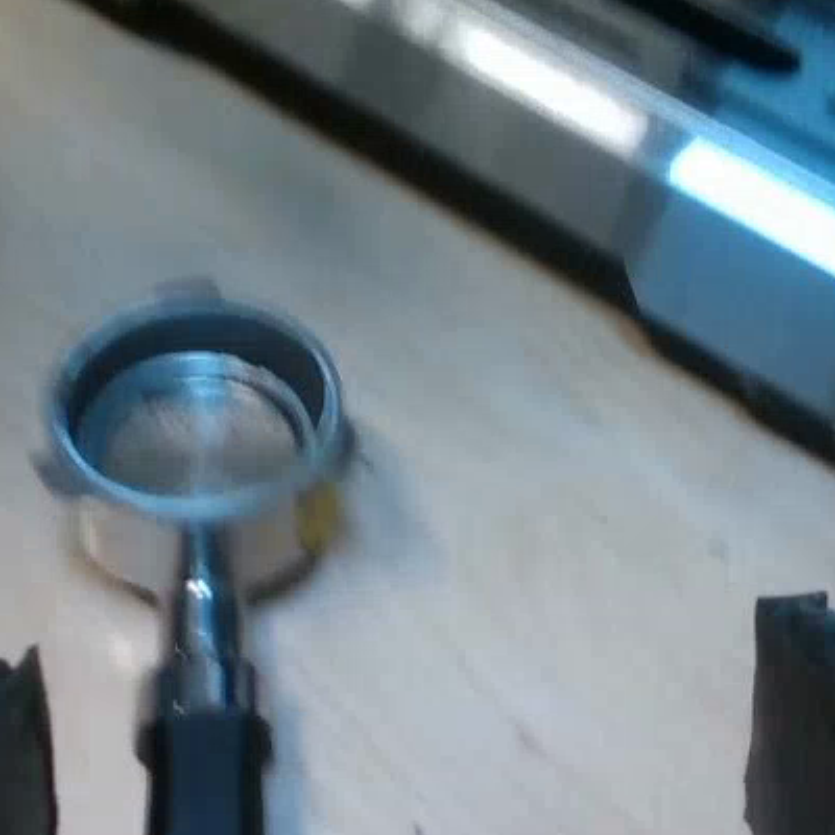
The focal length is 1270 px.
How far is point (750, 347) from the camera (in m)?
0.304
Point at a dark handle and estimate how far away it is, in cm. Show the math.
Position in the image: (205, 760)
Endpoints: (149, 814), (261, 814)
Apparent size = 261 - 149 = 112 px
Real size ≈ 2.0 cm
Depth = focal length · real size / apparent size = 1270 · 2.0 / 112 = 22.7 cm
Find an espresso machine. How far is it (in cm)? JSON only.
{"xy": [758, 113], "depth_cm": 30.3}
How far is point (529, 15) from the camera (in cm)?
31.1
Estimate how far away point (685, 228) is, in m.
0.297
